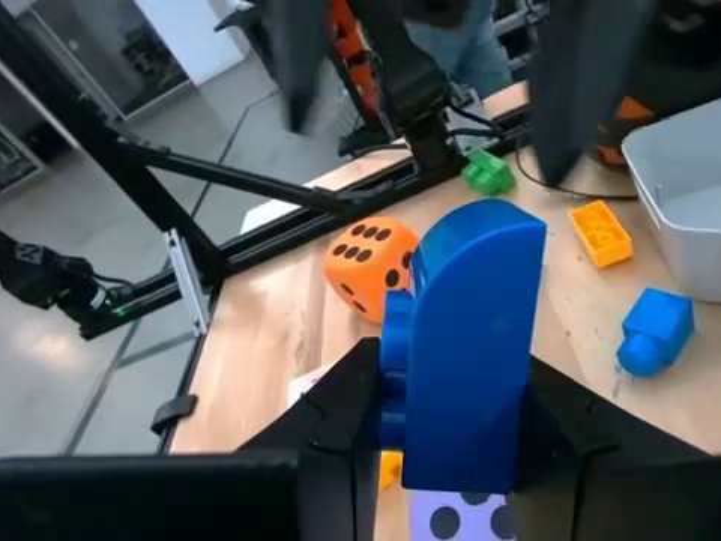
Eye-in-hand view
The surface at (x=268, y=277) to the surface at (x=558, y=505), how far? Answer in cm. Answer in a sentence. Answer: The vector from the surface at (x=268, y=277) to the surface at (x=558, y=505) has a length of 63.7 centimeters.
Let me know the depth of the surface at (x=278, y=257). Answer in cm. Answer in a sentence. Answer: The range from the camera to the surface at (x=278, y=257) is 71.1 centimeters.
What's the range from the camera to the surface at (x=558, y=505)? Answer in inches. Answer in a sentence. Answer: In this image, the depth of the surface at (x=558, y=505) is roughly 2.6 inches.
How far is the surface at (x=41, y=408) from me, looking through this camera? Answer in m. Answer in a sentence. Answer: Looking through the camera, the surface at (x=41, y=408) is about 2.635 meters away.
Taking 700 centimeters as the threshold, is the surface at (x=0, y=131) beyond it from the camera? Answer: No
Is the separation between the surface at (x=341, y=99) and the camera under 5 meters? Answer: Yes
